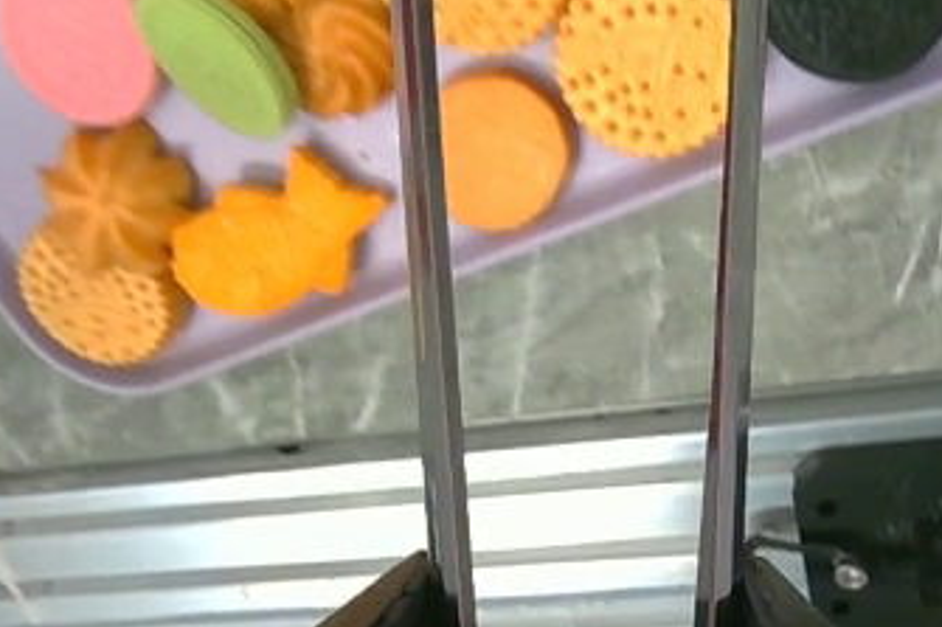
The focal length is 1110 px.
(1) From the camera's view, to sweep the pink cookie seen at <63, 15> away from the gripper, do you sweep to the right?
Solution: no
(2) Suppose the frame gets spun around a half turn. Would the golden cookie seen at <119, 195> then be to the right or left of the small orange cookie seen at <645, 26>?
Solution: right
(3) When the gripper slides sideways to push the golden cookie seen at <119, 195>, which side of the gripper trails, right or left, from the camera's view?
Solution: right
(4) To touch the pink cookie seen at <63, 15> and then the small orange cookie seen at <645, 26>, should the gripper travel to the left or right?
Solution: right
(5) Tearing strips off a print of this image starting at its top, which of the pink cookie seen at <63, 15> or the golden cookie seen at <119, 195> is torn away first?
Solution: the pink cookie
